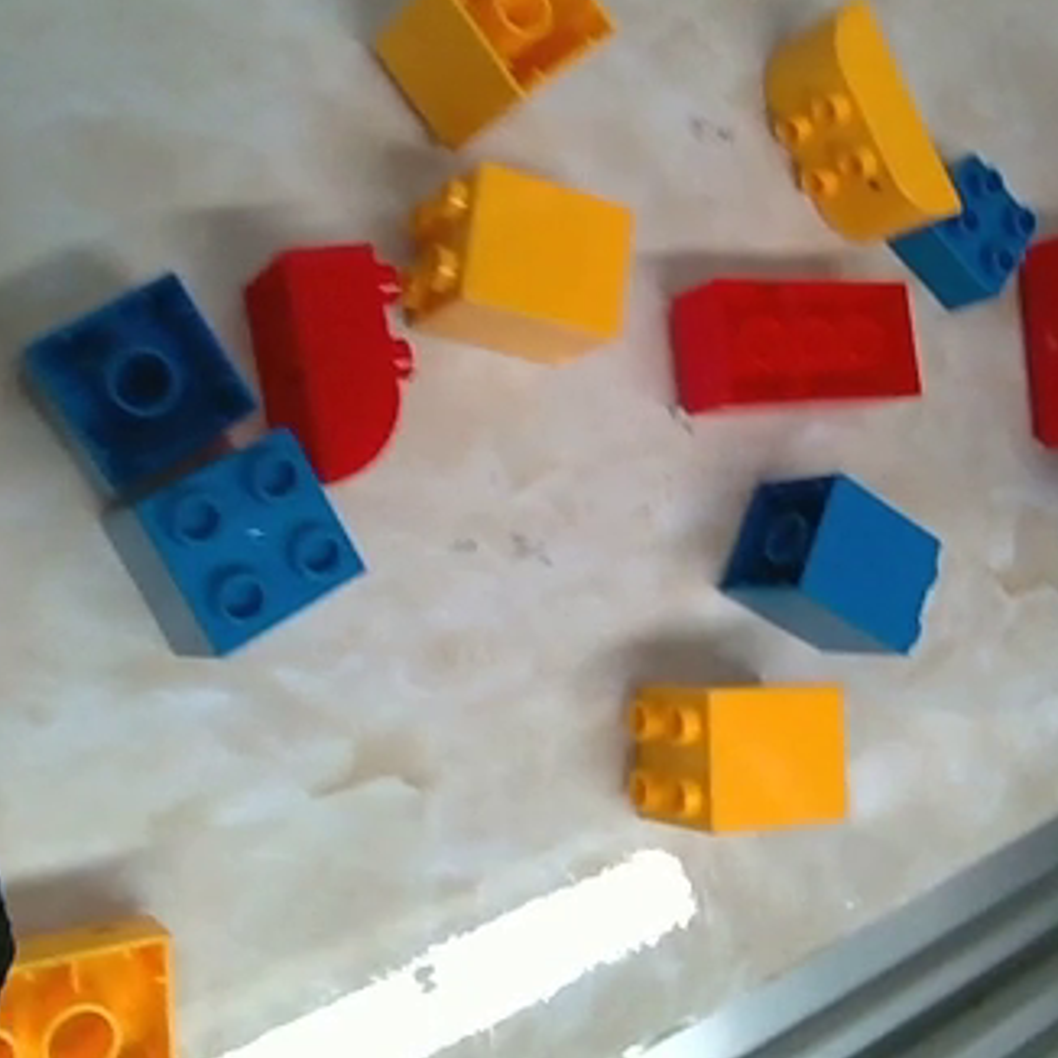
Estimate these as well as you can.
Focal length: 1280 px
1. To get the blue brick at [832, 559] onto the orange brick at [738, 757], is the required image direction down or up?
down
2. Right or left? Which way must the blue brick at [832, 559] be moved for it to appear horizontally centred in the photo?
left
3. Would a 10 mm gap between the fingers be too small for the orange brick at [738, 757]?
yep
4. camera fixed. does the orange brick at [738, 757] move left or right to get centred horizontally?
left
